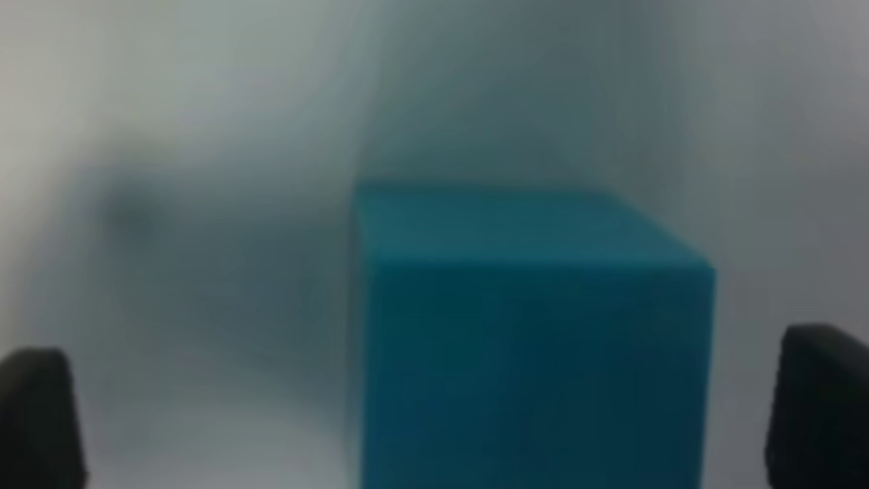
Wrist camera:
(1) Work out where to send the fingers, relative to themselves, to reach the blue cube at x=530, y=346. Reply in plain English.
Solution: 0.014 metres right, 0.009 metres up and 0.006 metres back, gripper frame.
